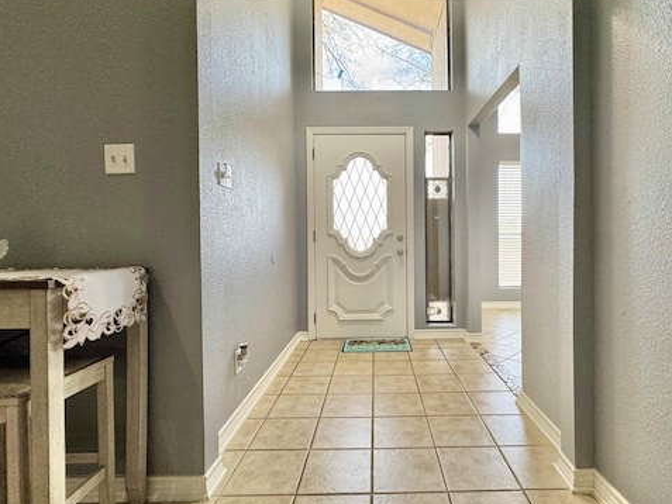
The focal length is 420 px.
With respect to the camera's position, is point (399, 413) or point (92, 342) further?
point (399, 413)

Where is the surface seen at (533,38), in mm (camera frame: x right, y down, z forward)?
(957, -1034, 1929)

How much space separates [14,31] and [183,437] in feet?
5.21

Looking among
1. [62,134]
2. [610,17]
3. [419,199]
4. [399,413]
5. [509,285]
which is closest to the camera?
[610,17]

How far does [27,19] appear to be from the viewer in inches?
64.3

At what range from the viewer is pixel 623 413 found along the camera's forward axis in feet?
4.31

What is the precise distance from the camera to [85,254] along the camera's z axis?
1644 mm

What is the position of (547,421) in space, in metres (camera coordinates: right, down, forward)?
(1.00, 0.80, 1.93)

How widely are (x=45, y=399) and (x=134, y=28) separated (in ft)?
4.13

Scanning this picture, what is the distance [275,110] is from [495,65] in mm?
1599

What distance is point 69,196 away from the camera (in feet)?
5.41

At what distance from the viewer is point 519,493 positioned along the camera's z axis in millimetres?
1526

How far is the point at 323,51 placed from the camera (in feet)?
13.5

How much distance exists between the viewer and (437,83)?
13.2ft

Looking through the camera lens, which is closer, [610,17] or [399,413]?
[610,17]

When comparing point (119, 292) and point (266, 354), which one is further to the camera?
point (266, 354)

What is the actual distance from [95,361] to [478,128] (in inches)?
133

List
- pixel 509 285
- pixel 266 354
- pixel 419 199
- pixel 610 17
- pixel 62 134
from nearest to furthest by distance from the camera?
pixel 610 17 → pixel 62 134 → pixel 266 354 → pixel 419 199 → pixel 509 285

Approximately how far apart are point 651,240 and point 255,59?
7.67ft

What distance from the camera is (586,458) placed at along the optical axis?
1.50 m

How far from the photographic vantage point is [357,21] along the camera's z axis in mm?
4130

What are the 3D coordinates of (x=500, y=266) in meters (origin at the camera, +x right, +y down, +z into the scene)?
(2.31, 0.20, 5.69)

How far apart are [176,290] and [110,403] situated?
0.41 m
